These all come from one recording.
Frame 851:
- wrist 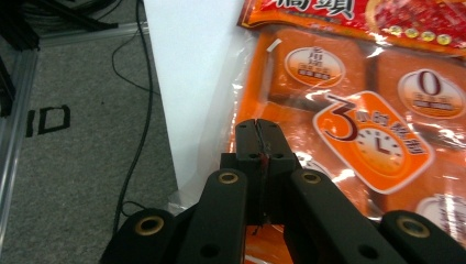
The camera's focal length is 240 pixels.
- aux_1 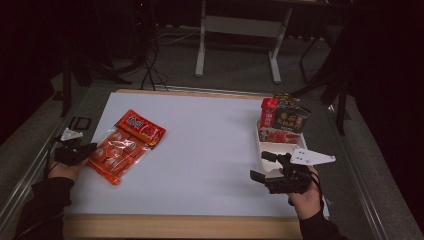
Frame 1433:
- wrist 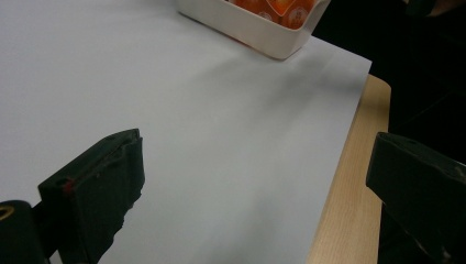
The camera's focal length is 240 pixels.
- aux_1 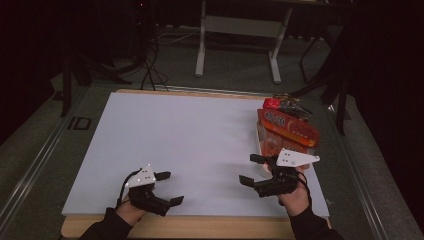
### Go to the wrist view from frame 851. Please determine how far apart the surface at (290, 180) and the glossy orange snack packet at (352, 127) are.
60 millimeters

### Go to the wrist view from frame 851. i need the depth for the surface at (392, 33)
175 millimeters

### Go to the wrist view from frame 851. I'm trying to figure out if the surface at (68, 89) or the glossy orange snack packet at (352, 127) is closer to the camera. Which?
The glossy orange snack packet at (352, 127)

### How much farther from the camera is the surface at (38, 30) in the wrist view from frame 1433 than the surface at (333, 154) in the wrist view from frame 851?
163 millimeters

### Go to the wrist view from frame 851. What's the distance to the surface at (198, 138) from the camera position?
141 millimeters

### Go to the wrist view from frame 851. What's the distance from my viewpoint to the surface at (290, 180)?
72 millimeters

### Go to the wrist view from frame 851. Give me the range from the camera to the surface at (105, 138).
1015 millimeters

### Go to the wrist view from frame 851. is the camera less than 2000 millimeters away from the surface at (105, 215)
Yes

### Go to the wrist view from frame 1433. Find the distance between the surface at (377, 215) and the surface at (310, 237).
95 millimeters

